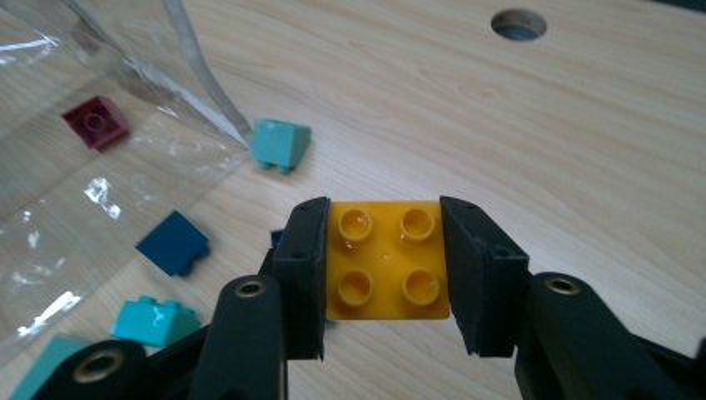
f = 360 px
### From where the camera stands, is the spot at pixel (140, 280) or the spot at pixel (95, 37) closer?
the spot at pixel (140, 280)

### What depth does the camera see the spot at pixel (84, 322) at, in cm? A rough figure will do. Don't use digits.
twenty-two centimetres

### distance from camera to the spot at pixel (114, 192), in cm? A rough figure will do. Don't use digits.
twenty-seven centimetres

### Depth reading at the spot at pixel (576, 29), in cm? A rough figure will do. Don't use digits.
thirty-two centimetres

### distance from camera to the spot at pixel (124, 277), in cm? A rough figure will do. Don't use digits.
twenty-four centimetres

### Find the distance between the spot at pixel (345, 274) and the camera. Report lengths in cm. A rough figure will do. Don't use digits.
nine centimetres

